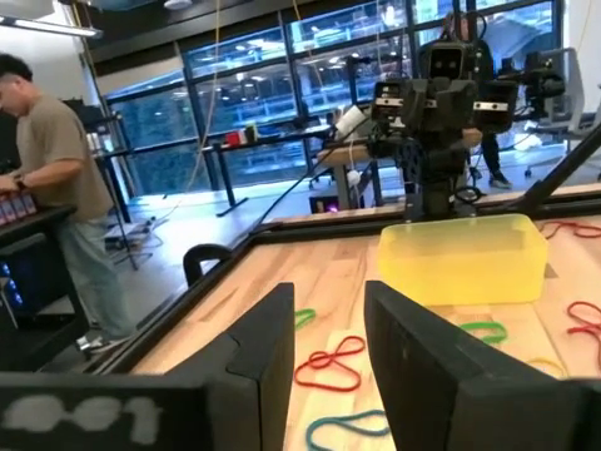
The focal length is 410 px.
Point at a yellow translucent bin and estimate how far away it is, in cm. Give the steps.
Position in the image: (462, 256)
Edge pixels: (377, 265), (547, 257)
Apparent span = √((547 − 377)² + (265 − 257)²) = 170 px
Actual span ≈ 18.2 cm
Depth = focal length × actual span / apparent span = 410 × 18.2 / 170 = 43.9 cm
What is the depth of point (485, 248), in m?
0.56
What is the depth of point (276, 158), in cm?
427.4
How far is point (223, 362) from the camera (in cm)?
6.4
